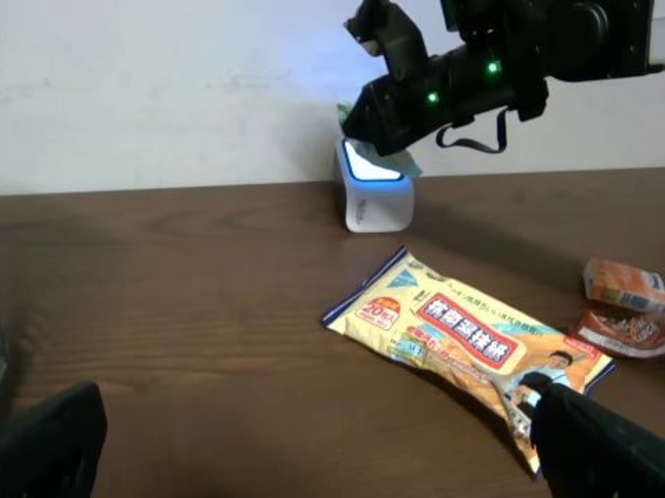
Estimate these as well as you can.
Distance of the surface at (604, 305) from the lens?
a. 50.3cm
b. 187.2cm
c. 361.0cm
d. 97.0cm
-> a
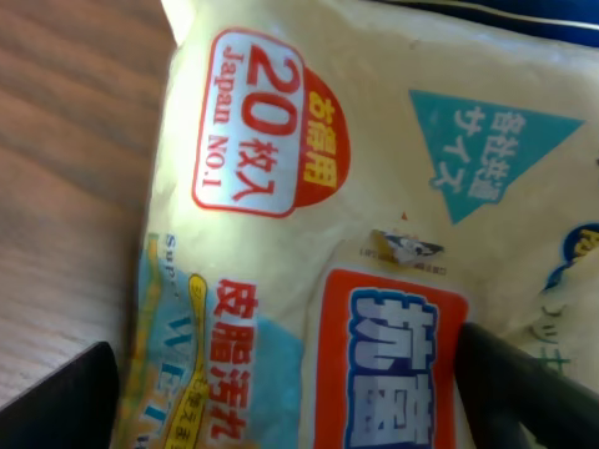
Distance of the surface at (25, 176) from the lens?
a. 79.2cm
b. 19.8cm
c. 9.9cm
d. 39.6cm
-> c
